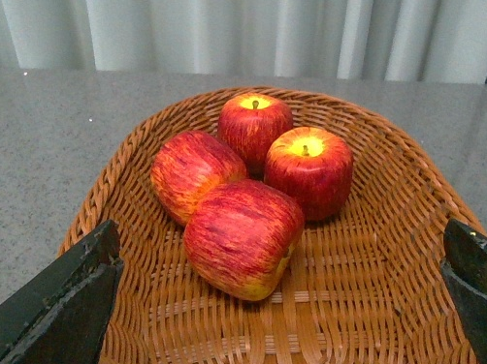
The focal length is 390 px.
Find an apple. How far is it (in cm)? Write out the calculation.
Pixel: (243, 229)
Endpoints: (216, 286), (267, 186)
Size in the image = sqrt((267 - 216)**2 + (286 - 186)**2) = 112 px
True size ~ 6.6 cm
Depth = focal length * true size / size in the image = 390 * 6.6 / 112 = 23.0 cm
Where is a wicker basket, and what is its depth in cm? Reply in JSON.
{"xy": [360, 302], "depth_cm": 24.5}
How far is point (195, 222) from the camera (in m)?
0.230
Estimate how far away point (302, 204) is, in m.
0.282
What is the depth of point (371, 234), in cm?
29.6
